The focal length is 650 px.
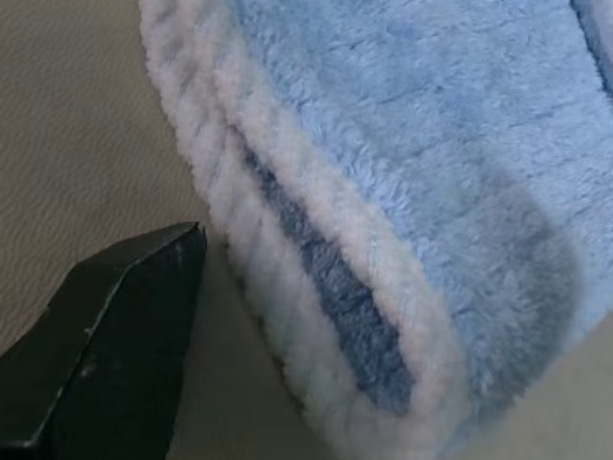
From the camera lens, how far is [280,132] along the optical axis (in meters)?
0.087

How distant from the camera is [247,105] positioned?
88 millimetres

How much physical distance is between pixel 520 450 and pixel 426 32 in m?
0.081

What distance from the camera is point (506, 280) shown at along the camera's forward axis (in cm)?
10.7

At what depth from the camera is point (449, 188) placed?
108 mm

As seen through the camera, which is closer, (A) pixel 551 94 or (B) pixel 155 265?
(B) pixel 155 265

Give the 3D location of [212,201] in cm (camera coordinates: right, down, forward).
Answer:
(-1.4, -0.4, 9.9)

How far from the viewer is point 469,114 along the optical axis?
0.118m

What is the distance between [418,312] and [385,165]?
28mm

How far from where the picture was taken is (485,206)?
0.111 meters

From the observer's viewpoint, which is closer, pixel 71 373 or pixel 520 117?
pixel 71 373

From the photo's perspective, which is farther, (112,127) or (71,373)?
(112,127)

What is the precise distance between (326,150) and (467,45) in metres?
0.051

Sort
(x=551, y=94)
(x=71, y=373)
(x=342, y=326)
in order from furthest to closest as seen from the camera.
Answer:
(x=551, y=94), (x=342, y=326), (x=71, y=373)

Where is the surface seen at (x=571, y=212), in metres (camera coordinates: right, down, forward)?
(0.052, -0.003, 0.123)

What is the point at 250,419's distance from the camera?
96mm

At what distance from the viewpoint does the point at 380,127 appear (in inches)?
4.17

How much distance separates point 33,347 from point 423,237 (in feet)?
0.189

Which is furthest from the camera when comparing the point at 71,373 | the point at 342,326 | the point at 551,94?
the point at 551,94

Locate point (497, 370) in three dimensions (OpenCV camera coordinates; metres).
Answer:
(0.030, 0.022, 0.102)

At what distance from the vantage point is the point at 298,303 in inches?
3.72
